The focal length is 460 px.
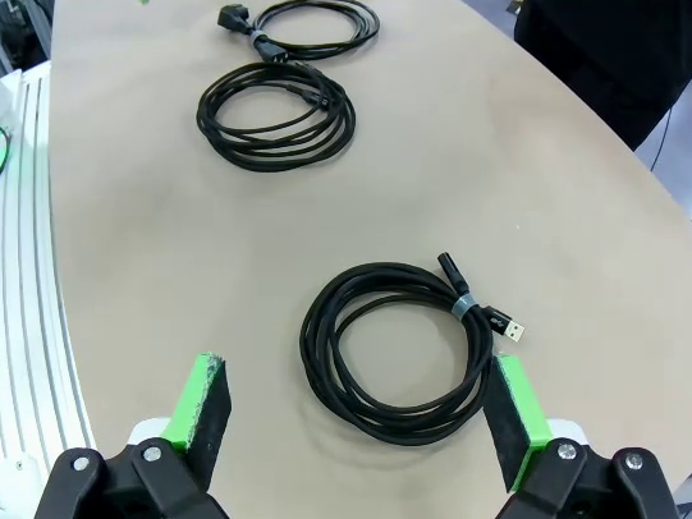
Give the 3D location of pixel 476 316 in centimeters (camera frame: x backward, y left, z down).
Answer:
(-31.9, -9.4, 4.0)

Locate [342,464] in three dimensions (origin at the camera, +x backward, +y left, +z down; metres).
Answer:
(-0.284, 0.002, 0.136)

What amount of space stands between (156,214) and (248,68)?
203mm

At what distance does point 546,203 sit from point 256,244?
0.876ft

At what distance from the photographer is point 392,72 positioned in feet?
1.64

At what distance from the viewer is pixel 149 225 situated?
15.09 inches

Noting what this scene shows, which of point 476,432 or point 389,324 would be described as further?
point 389,324

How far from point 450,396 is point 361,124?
0.932 ft

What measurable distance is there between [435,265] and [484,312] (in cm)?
6.2

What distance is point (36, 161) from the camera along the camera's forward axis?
631 mm

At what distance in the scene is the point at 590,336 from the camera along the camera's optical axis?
334mm

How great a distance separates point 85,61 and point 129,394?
490mm

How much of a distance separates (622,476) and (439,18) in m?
0.63

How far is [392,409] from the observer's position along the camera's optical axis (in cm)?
28.3

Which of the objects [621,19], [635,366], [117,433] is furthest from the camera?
[621,19]

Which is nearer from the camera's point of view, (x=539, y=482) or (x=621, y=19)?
(x=539, y=482)

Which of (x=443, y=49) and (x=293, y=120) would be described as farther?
(x=443, y=49)

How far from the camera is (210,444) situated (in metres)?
0.11

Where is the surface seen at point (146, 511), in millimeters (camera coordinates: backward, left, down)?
(-88, 46, 58)

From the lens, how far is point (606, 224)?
1.295ft

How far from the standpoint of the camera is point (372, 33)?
20.82 inches

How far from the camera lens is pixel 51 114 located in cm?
47.5

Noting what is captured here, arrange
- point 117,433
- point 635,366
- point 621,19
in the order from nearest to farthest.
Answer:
point 117,433, point 635,366, point 621,19
